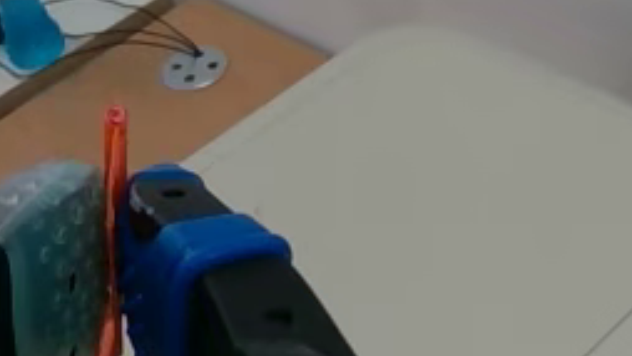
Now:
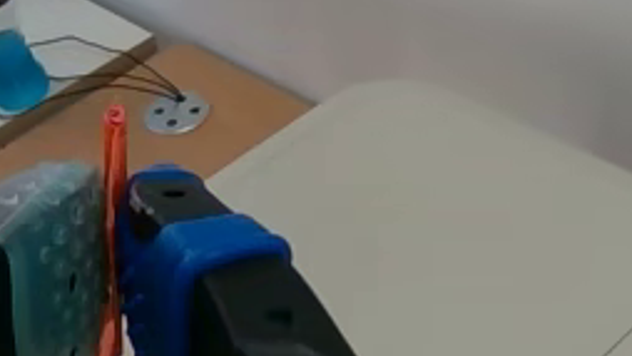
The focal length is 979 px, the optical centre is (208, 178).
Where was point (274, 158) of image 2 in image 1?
[293, 109]
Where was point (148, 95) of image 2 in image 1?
[165, 51]
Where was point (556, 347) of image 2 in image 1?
[585, 298]
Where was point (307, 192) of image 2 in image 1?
[327, 144]
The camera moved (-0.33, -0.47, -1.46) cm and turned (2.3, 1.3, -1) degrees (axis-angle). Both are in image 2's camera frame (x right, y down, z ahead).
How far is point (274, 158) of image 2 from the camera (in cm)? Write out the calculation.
Same point in image 1: (293, 109)
Lens distortion: small
Without the rotation = (293, 109) rotated by (-2.3, -1.3, 1) degrees = (271, 150)
Parallax in y = 150 - 158 = -8 px, too small to triangulate
Estimated depth ≈ 66.8 cm
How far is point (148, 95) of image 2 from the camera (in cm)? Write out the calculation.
Same point in image 1: (165, 51)
Lens distortion: small
Without the rotation = (165, 51) rotated by (-2.3, -1.3, 1) degrees = (145, 90)
Parallax in y = 90 - 95 = -5 px, too small to triangulate
Estimated depth ≈ 114.6 cm
